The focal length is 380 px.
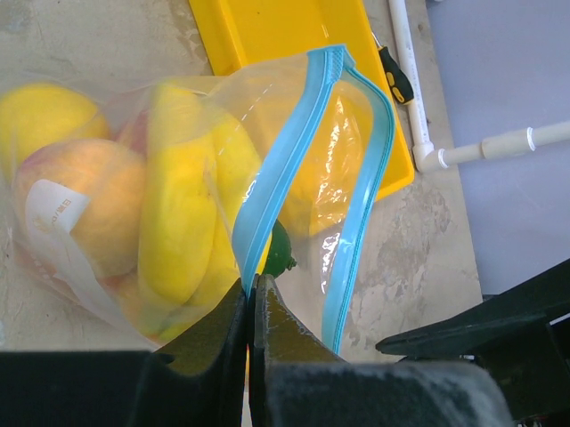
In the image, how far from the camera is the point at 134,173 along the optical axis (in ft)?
0.609

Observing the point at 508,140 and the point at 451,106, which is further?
the point at 451,106

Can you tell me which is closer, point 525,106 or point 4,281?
point 4,281

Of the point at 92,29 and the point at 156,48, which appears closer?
the point at 92,29

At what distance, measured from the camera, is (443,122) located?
2.500ft

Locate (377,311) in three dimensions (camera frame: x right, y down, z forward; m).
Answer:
(0.129, 0.138, 0.539)

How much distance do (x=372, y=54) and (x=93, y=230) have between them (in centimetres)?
45.2

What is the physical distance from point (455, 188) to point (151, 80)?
0.603 metres

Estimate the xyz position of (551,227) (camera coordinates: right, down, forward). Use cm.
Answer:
(49.1, 2.5, 70.9)

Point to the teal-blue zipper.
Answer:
[286,160]

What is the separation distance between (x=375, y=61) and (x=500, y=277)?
536 millimetres

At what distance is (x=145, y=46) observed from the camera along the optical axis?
0.366m

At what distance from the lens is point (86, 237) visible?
0.594ft

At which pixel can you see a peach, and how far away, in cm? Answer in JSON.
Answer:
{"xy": [85, 200], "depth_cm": 18.0}

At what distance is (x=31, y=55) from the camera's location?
0.985 feet

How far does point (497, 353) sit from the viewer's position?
0.741 ft

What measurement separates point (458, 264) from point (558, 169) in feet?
0.806

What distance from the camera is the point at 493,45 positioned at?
2.463 ft

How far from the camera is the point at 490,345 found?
0.727 feet
